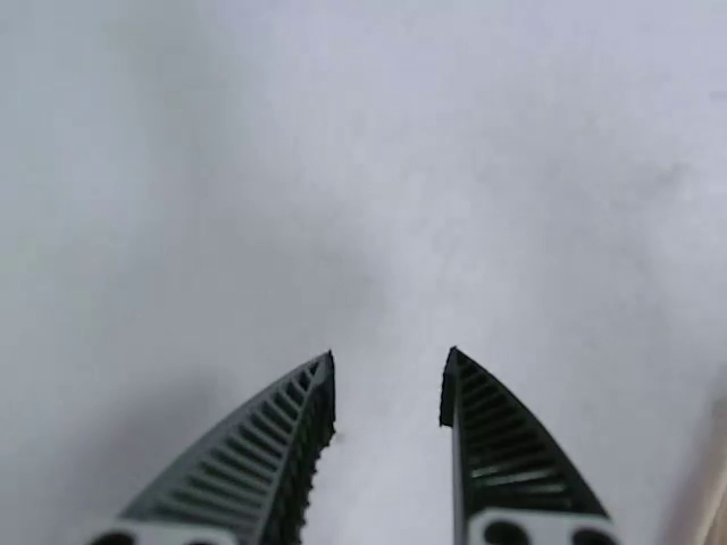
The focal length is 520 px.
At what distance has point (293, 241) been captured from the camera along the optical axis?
0.163 m

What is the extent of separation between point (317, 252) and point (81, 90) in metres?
0.095

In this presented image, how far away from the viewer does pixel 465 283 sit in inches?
6.26

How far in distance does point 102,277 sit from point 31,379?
0.039m

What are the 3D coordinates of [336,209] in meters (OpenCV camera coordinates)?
(-0.005, -0.018, 0.163)

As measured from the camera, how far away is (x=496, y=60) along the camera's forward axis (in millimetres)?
162

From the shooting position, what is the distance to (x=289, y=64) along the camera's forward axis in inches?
6.53

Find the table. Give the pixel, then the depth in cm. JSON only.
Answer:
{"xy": [342, 136], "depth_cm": 16.4}

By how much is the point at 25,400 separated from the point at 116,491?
4.1 cm

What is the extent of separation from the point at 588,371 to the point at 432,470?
56mm

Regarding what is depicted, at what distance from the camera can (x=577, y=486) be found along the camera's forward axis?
0.279 ft

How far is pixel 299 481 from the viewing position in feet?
0.318

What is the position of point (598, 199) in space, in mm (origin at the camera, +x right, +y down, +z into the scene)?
(75, -20, 158)

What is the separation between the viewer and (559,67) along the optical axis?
161 millimetres

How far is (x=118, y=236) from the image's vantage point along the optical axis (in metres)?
0.166
